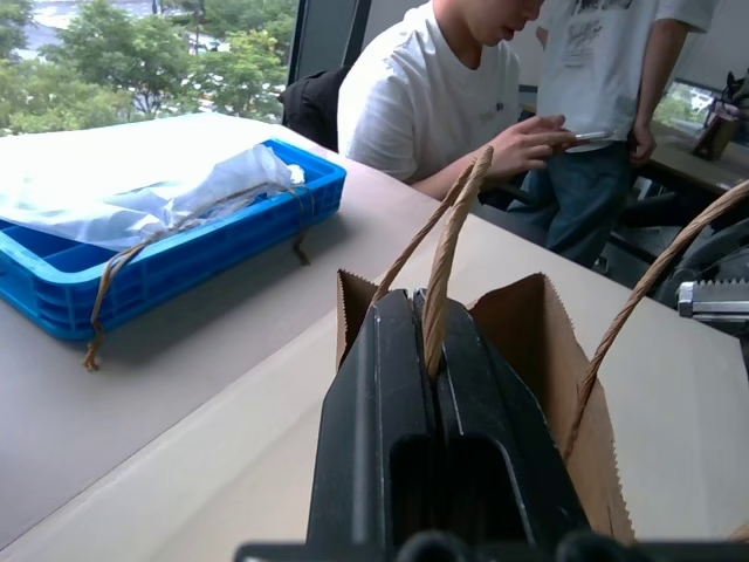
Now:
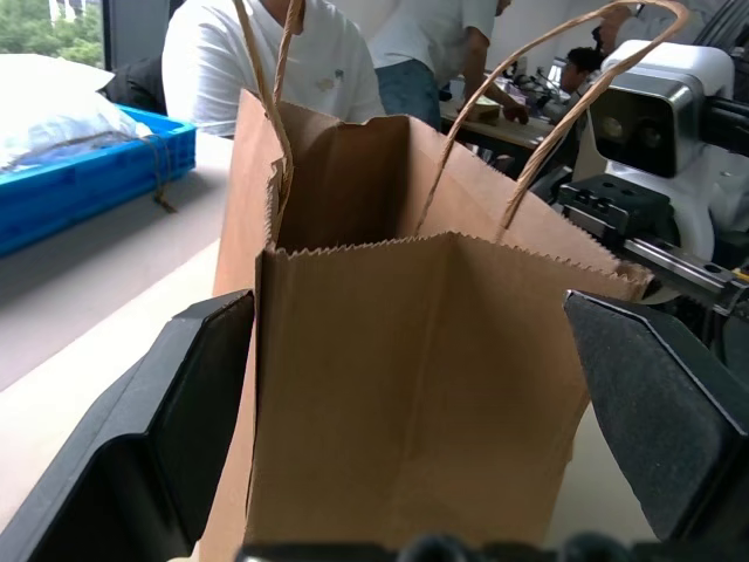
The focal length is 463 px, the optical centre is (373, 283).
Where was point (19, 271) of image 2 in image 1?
[165, 321]
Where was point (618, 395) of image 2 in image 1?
on the gripper
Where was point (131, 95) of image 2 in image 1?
[303, 111]
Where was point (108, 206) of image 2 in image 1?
[251, 255]
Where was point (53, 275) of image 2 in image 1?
[189, 331]
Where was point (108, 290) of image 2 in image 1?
[229, 356]
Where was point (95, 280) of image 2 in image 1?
[222, 342]
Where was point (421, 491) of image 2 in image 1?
out of view
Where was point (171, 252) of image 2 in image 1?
[293, 316]
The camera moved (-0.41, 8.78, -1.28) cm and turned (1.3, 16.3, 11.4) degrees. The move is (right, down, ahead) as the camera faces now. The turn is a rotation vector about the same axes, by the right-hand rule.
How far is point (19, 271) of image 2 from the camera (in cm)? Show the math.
Same point in image 1: (165, 321)
Lens distortion: small
Without the rotation = (165, 321) rotated by (-1.3, -16.3, -11.4) degrees = (-6, 403)
Parallax in y = 403 − 271 = 132 px
Pixels from centre = 403 − 283 = 120 px
Depth = (focal length × move down − pixels from centre × move ahead) / parallax = (463 × 8.78 − 120 × (-1.28)) / 132 = (4065.14 − (-153.6)) / 132 = 4218.74 / 132 = 32.0 cm
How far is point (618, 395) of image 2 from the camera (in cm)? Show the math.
Same point in image 1: it moves with the camera, so can't triangulate
Depth by eye ≈ 8.1 cm
